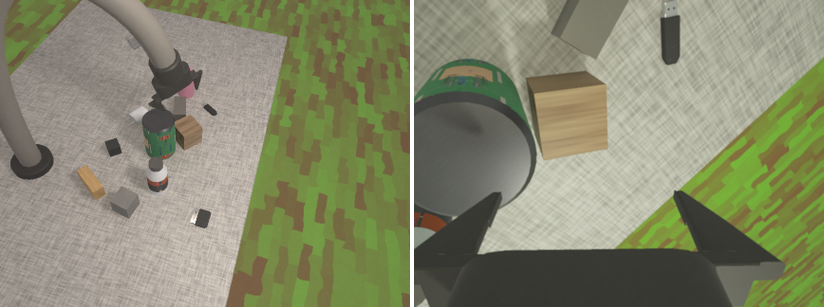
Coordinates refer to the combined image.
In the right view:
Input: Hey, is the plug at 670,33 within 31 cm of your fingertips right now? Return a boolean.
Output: True
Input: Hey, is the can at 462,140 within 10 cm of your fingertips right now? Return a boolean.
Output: True
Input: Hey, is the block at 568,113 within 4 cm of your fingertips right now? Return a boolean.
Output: False
